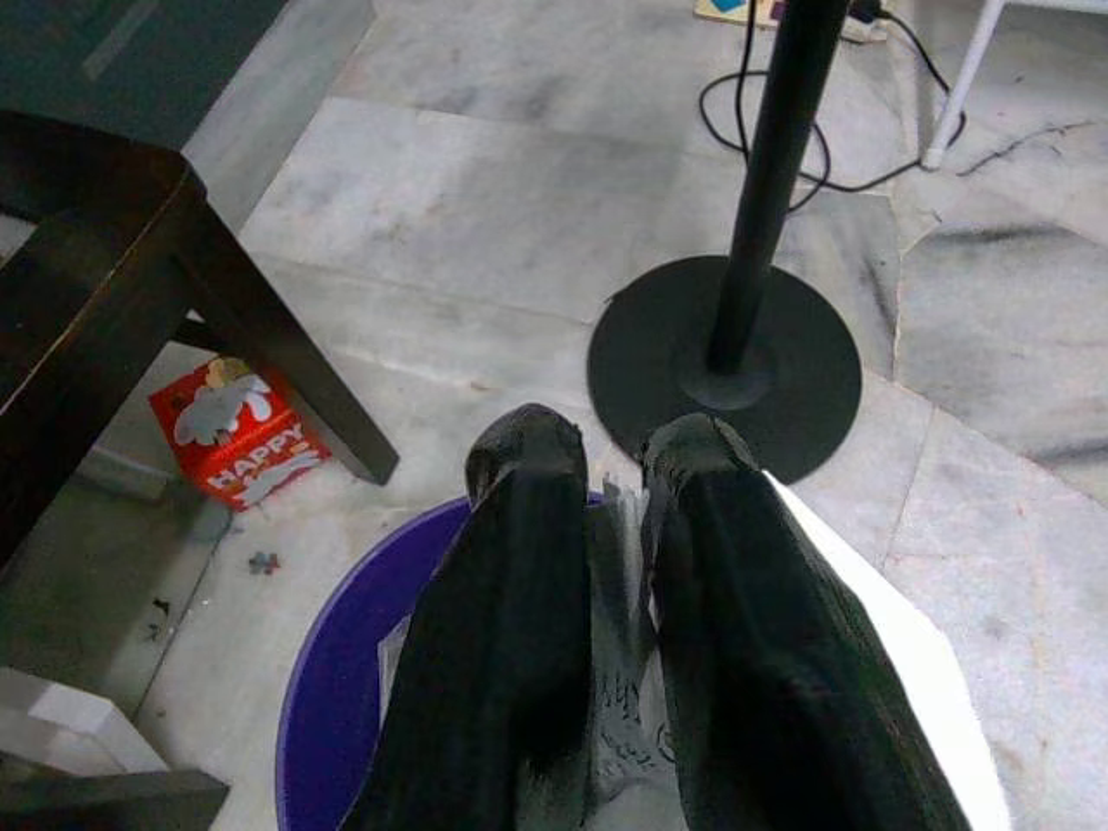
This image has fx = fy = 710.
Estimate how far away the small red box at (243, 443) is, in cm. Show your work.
Actual span ≈ 14.1 cm
Opposite edges: (197, 368), (272, 489)
Apparent span = √((272 − 197)² + (489 − 368)²) = 142 px
Distance = focal length × actual span / apparent span = 710 × 14.1 / 142 = 70.5 cm
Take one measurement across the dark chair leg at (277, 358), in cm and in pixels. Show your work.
Actual span ≈ 4.3 cm
Opposite edges: (260, 371), (307, 336)
Apparent span = √((307 − 260)² + (371 − 336)²) = 59 px
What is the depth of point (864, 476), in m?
0.711
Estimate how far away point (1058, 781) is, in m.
0.601
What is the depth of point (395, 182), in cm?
92.0
